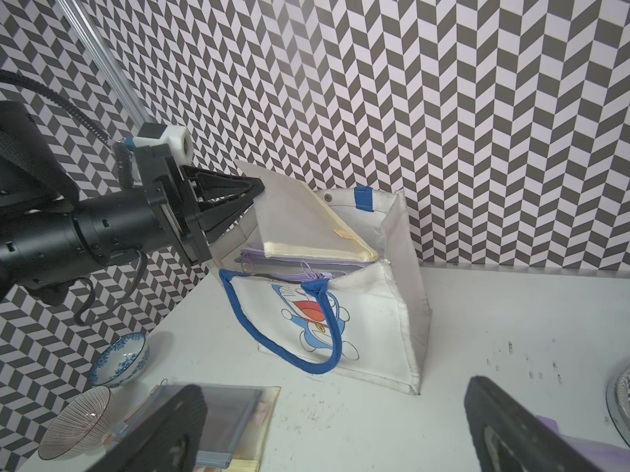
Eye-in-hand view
What depth does the camera see the surface at (x=432, y=360) at (m)?
0.413

What distance is the surface at (x=207, y=163) from the camera at (m)?
0.740

If you measured from the camera, would the surface at (x=280, y=416) or the surface at (x=330, y=90) be closer?
surface at (x=280, y=416)

Tell me if the surface at (x=337, y=434) is beyond 0.2m from the camera. Yes or no?
yes

Need depth of the surface at (x=569, y=18) from the camera. [m]
0.314

What depth would a depth sensor at the camera report for the surface at (x=626, y=137) (m)?
0.341

From the surface at (x=626, y=137), how far is the surface at (x=330, y=90) (m)?
0.422

